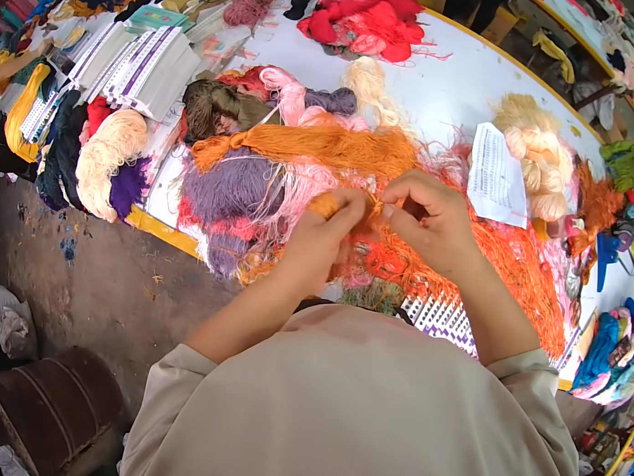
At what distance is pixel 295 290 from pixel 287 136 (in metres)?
0.402

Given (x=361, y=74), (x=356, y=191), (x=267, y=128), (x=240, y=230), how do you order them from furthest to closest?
(x=361, y=74) > (x=240, y=230) > (x=267, y=128) > (x=356, y=191)

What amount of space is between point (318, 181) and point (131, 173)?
1.834ft

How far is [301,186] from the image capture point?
615 millimetres

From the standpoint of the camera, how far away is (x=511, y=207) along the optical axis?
2.173 ft

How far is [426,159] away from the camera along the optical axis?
739 mm

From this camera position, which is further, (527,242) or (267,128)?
(527,242)

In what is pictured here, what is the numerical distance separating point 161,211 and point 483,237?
90.1 centimetres

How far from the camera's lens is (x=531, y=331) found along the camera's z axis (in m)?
0.263

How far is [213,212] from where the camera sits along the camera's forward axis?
615mm

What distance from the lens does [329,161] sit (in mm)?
653

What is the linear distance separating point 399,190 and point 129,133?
30.68 inches

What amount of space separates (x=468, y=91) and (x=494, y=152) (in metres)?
0.273

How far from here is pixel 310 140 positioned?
60.8 cm

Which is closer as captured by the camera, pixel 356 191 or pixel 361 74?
pixel 356 191

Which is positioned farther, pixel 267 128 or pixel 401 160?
pixel 401 160

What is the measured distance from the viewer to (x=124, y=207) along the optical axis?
2.230 feet

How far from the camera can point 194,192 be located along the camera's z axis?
62.9 centimetres

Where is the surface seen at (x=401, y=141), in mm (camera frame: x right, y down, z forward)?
(230, -266, 717)

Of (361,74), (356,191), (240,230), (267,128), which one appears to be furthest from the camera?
(361,74)

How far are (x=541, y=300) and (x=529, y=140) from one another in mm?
519

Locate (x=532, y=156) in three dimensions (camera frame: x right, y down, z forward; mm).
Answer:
(687, -263, 676)

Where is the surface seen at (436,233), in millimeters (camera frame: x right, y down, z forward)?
(114, -5, 254)
